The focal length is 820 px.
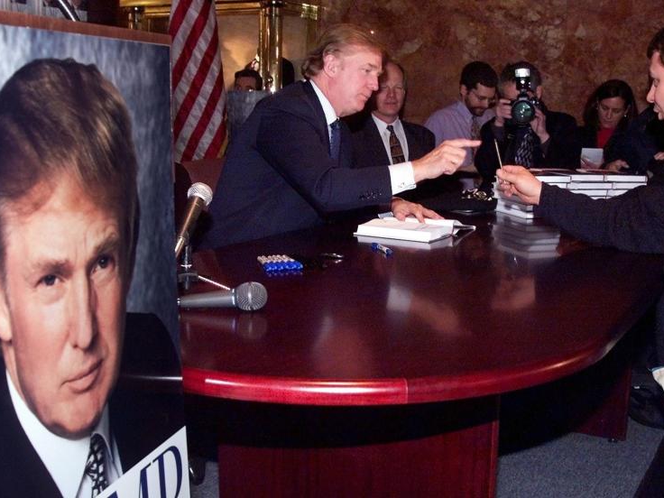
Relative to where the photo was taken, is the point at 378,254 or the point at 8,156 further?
the point at 378,254

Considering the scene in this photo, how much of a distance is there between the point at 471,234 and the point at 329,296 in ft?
3.38

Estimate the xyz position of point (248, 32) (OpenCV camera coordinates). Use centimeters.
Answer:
(-63, -164, 629)

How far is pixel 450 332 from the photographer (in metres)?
1.43

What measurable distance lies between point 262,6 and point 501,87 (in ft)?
7.01

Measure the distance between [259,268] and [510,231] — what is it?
105 cm

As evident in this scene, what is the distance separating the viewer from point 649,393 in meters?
3.39

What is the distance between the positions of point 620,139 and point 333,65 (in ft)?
6.81

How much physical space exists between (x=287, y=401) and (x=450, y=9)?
5546 millimetres

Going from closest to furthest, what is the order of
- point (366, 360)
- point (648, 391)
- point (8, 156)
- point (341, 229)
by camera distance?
point (8, 156), point (366, 360), point (341, 229), point (648, 391)

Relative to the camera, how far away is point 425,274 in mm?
1924

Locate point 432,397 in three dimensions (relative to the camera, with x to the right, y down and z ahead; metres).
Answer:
(0.15, 0.22, 1.19)

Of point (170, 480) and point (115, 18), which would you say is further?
point (115, 18)

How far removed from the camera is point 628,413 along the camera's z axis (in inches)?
126

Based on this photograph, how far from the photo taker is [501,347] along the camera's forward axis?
1347 mm

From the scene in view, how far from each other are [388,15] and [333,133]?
3847mm

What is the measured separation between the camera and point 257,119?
8.92ft

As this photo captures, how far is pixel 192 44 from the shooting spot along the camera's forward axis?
5260mm

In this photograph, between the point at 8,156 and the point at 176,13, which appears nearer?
the point at 8,156

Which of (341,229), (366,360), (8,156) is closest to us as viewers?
(8,156)

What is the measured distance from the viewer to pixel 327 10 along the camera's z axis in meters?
6.46

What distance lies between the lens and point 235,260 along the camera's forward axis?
2085 mm

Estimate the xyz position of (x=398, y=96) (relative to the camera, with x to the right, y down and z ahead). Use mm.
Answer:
(361, -827, 4460)
